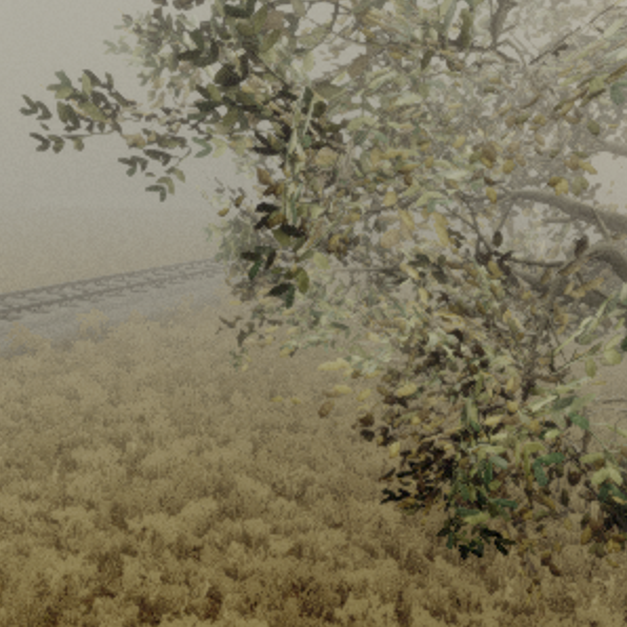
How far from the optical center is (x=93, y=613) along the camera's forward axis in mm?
6856

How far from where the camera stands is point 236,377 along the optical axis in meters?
14.6

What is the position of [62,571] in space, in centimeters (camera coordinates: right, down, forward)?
(-279, 286, 693)

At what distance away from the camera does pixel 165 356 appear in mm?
16478

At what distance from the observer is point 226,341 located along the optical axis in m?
16.9

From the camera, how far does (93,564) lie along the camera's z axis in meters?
7.19

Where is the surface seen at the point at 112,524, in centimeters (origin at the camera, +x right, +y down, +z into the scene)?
(-286, 301, 902)

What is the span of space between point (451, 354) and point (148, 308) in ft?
49.5

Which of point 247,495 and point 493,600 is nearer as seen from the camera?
point 493,600

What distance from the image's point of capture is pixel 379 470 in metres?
11.1

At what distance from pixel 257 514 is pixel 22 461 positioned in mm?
3961

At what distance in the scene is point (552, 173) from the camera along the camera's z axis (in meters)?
13.5

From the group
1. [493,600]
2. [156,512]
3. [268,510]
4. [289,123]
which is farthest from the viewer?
[268,510]

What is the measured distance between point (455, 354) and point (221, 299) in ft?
55.5

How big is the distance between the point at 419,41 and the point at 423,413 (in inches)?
132

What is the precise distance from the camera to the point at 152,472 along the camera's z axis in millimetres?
10374

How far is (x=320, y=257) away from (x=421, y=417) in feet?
7.07

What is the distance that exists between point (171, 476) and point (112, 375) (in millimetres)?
4752

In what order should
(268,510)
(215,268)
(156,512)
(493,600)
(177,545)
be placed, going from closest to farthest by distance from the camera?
1. (493,600)
2. (177,545)
3. (156,512)
4. (268,510)
5. (215,268)

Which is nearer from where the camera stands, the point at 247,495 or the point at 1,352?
the point at 247,495

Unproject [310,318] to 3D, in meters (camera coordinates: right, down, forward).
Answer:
(-0.10, 0.12, 10.06)

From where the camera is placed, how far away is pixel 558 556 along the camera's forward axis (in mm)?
9500

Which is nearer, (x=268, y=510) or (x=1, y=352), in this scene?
(x=268, y=510)
